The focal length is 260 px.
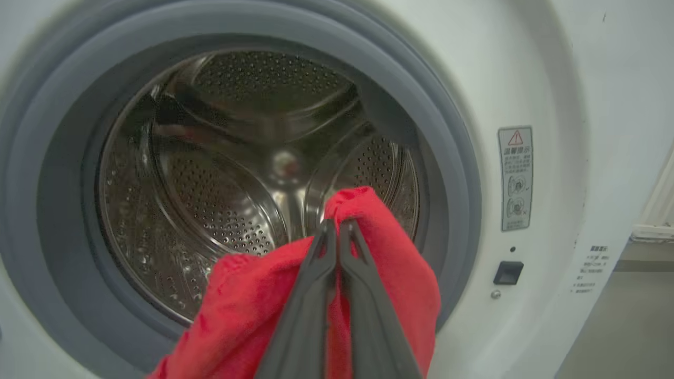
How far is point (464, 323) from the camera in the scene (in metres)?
0.23

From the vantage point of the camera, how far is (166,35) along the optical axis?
0.473 feet

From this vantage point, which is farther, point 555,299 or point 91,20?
point 555,299

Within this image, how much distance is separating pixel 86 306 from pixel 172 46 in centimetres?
23.9

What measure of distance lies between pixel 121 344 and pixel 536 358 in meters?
0.39

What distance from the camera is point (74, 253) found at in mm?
212

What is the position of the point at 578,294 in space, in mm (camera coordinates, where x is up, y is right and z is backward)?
(-76, 196, -196)

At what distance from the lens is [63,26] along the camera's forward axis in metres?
0.14

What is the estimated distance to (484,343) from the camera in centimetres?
22.7

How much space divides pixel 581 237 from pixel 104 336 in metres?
0.41

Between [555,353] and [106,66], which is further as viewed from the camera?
[555,353]

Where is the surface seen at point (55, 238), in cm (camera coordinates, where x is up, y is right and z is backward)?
(-3.1, -22.8, -19.5)

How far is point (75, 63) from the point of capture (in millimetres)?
148

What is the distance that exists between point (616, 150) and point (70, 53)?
351 millimetres

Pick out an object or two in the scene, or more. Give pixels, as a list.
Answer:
- steel drum (221, 173)
- red fabric (389, 252)

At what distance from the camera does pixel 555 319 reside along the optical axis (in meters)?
0.21

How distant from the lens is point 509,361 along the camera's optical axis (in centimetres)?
22.7
